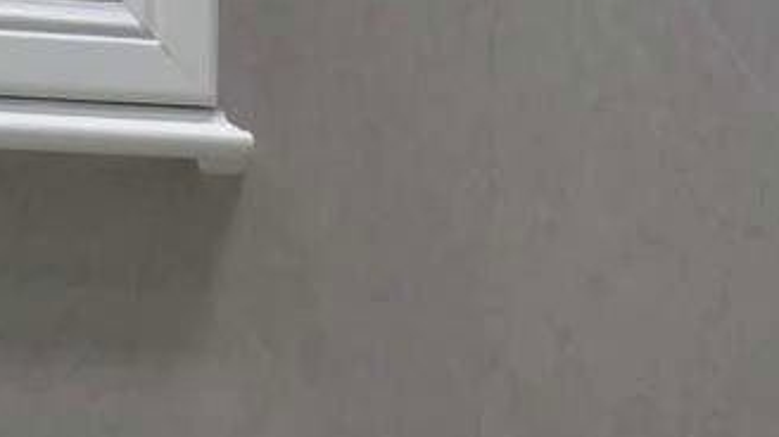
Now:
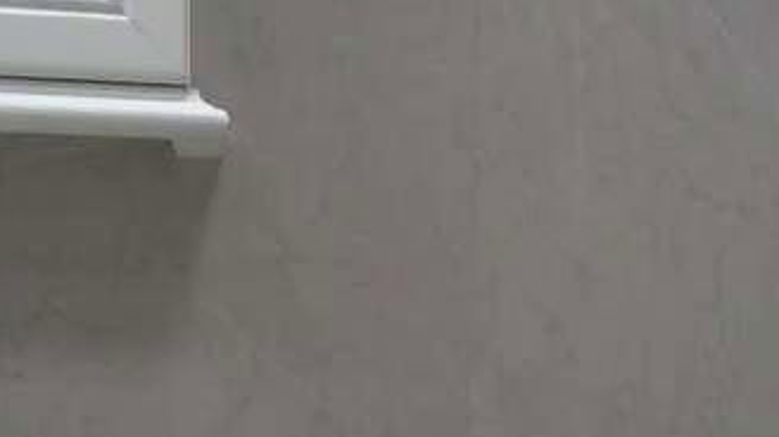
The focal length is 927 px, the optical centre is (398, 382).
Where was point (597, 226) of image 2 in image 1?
[608, 242]
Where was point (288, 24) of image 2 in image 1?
[309, 45]
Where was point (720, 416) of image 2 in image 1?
[727, 428]
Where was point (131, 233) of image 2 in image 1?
[155, 247]
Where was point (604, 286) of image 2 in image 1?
[614, 300]
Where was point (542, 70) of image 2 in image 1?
[556, 89]
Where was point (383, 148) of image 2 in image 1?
[400, 165]
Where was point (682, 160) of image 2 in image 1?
[692, 178]
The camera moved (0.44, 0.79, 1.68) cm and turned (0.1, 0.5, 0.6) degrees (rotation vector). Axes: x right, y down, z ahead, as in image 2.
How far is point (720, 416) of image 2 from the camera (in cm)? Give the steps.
Same point in image 1: (727, 428)
Lens distortion: small
With the camera's turn undone = (727, 428) rotated by (-0.1, -0.5, -0.6) degrees = (718, 426)
Disparity in y = 426 - 416 = 10 px
Pixels from centre = 426 - 382 = 44 px
Depth = (focal length * move down - pixels from centre * move ahead) / disparity = (927 * 0.79 - 44 * 1.68) / 10 = (732.33 - 73.92) / 10 = 658.41 / 10 = 65.8 cm
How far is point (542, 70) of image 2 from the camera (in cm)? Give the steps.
Same point in image 1: (556, 89)
Lens distortion: small
With the camera's turn undone = (556, 89) rotated by (-0.1, -0.5, -0.6) degrees = (545, 90)
Disparity in y = 90 - 70 = 20 px
Pixels from centre = 90 - 382 = -292 px
Depth = (focal length * move down - pixels from centre * move ahead) / disparity = (927 * 0.79 - (-292) * 1.68) / 20 = (732.33 - (-490.56)) / 20 = 1222.89 / 20 = 61.1 cm
